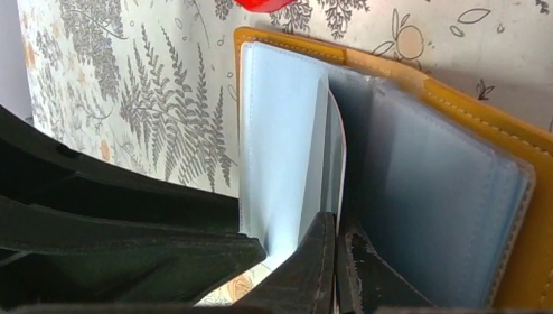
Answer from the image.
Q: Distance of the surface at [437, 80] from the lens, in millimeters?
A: It's roughly 127 mm from the lens.
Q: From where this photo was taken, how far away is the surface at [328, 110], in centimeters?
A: Roughly 15.6 cm.
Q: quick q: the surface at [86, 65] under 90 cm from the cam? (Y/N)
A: Y
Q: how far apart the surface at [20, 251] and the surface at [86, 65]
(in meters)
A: It's about 0.282 m.
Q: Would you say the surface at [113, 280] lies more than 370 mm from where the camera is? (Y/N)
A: N
